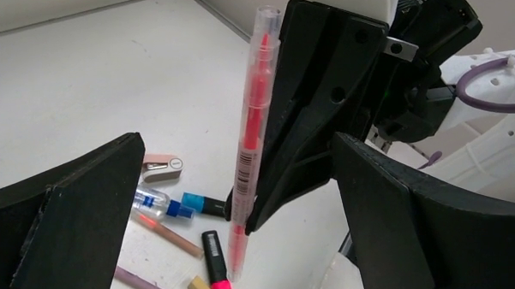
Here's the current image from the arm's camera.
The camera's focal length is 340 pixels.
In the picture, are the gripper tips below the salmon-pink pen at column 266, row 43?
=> yes
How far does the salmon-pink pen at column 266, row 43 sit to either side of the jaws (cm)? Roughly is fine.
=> 1 centimeter to the right
